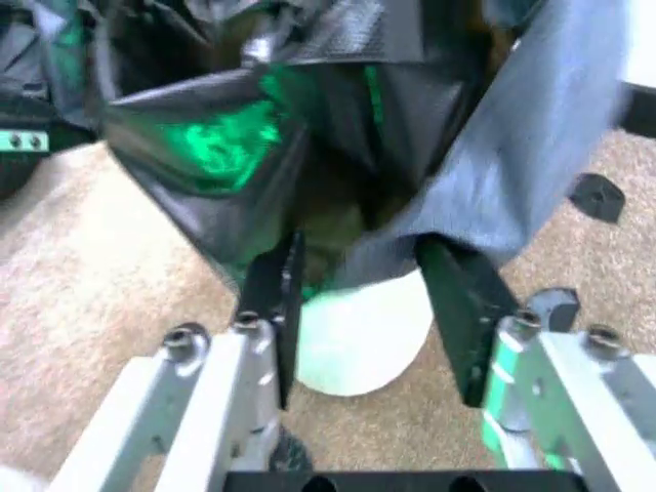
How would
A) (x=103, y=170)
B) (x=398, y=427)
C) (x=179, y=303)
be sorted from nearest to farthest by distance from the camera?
(x=398, y=427) → (x=179, y=303) → (x=103, y=170)

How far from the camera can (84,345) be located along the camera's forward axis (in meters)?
0.426

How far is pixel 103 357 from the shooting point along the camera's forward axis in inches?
16.37

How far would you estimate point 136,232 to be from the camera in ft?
1.658

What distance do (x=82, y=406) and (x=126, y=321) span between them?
0.086 m

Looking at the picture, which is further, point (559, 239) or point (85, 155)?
point (85, 155)

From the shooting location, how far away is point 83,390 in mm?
399

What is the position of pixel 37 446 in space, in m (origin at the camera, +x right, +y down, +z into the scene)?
(-0.324, 0.168, 0.376)

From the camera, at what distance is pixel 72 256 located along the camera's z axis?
1.631 feet

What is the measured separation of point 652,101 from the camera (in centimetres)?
43.0

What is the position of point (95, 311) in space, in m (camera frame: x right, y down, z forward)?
(-0.308, 0.063, 0.449)

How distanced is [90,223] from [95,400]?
0.766 ft

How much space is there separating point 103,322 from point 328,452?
12.87 inches

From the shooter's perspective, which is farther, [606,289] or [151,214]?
[151,214]

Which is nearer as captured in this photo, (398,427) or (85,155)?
(398,427)

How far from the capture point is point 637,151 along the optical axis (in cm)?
43.3

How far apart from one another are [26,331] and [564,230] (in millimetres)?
700

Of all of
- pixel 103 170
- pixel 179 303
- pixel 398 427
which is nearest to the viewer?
pixel 398 427

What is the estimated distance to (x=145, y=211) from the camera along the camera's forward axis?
1.716 feet

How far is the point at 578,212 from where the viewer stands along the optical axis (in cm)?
40.4

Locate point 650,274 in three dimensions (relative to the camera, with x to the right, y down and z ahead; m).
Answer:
(0.353, 0.021, 0.356)

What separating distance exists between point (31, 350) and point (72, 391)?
0.300ft
